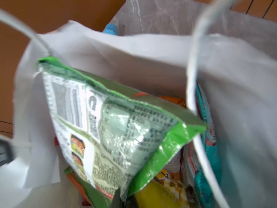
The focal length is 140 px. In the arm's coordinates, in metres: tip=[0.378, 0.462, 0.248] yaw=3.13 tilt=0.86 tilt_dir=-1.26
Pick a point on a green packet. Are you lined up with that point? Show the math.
Green packet: at (102, 130)
Spot straight below the gripper: (122, 196)
Gap right in the picture ≈ -0.006 m
Gap up in the picture ≈ 0.039 m
Picture right, in the arm's axes = (cos(yaw), sin(yaw)) = (cos(3.13), sin(3.13)) = (-1.000, 0.012)
Picture up, in the arm's axes = (-sin(yaw), cos(yaw)) = (-0.012, -1.000)
Move = gap right * picture right + gap up * picture up = -0.006 * (-1.000, 0.012) + 0.039 * (-0.012, -1.000) = (0.006, -0.039) m
New position = tip + move = (0.378, 0.462) + (0.006, -0.039) = (0.384, 0.423) m
Distance to move = sqrt(0.006^2 + (-0.039)^2) = 0.039 m
Lined up (within 0.02 m)? 0.039 >= 0.02, so no
